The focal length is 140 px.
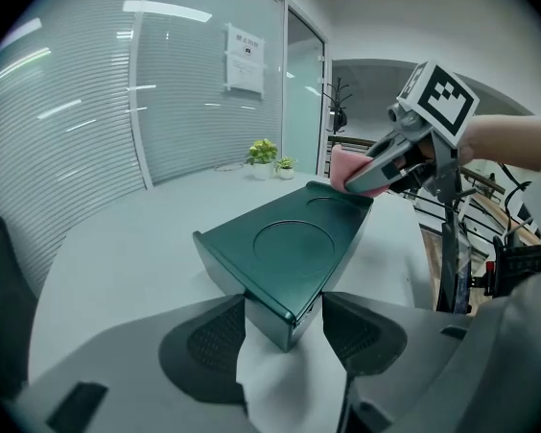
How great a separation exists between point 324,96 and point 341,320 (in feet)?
7.362

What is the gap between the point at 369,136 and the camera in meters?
2.713

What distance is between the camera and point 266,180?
0.554 meters

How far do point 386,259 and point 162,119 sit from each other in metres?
0.957

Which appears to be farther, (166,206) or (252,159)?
(252,159)

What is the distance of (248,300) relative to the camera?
0.096 metres

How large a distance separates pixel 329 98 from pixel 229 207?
2073mm

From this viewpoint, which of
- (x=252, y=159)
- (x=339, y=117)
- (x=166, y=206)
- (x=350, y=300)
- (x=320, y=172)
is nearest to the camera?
(x=350, y=300)

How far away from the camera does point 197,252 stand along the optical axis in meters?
0.226

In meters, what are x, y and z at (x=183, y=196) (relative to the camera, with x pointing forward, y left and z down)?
(0.455, 0.294, -0.070)

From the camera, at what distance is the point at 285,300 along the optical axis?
8.2 centimetres

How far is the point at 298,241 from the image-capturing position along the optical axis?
5.61 inches

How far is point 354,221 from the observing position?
0.550ft

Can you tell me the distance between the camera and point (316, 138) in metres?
1.788

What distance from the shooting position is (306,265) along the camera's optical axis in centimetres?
11.3

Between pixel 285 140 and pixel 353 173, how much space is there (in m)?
1.253

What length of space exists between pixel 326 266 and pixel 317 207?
11.2cm

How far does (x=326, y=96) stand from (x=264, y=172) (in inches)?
71.88

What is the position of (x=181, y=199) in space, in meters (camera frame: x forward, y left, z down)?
(0.434, 0.288, -0.058)

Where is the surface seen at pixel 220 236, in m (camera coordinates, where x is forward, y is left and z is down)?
(0.155, 0.056, 0.022)

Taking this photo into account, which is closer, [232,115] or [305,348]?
[305,348]

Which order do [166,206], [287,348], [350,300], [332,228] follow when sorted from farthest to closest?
[166,206], [332,228], [287,348], [350,300]
